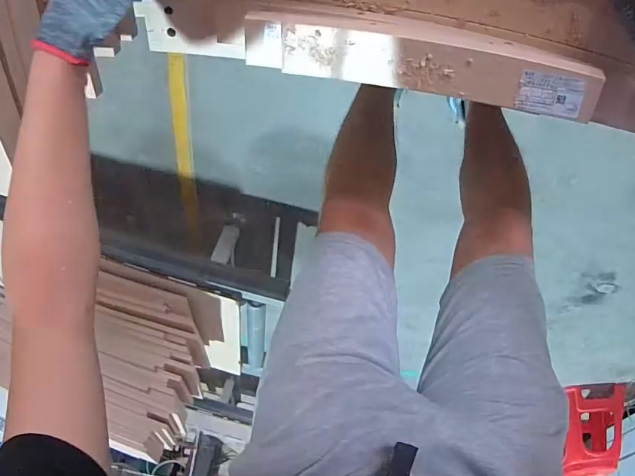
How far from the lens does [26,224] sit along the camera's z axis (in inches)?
12.17

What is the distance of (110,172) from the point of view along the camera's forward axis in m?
1.440

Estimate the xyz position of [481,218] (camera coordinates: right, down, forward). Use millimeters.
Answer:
(252, -27, 681)

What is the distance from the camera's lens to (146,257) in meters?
1.476

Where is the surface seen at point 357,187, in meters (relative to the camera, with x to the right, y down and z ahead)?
(0.063, -0.080, 0.733)

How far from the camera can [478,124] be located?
81.3 cm

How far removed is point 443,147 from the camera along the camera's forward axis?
1221mm

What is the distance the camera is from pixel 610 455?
1668 mm

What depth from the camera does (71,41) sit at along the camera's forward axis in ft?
0.973

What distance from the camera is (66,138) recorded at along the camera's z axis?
12.59 inches

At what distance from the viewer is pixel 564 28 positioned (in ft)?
1.176
